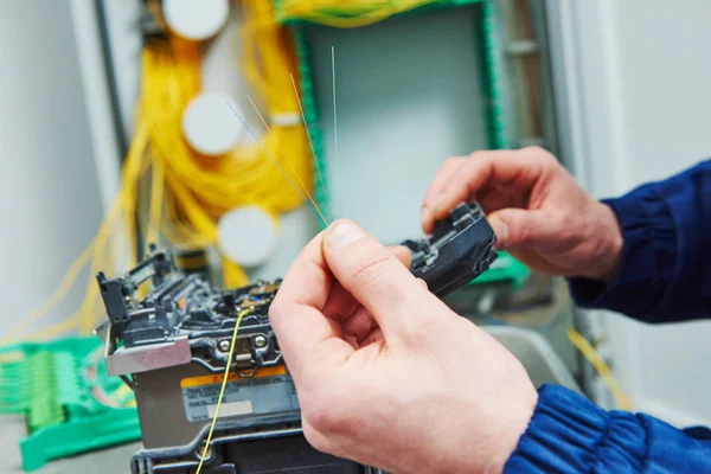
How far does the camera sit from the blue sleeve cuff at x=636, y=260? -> 45.1 cm
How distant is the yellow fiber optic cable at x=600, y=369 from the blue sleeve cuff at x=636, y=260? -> 16.3 cm
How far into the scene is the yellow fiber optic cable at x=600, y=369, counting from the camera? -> 59.0 cm
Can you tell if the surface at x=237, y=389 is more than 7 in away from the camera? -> yep
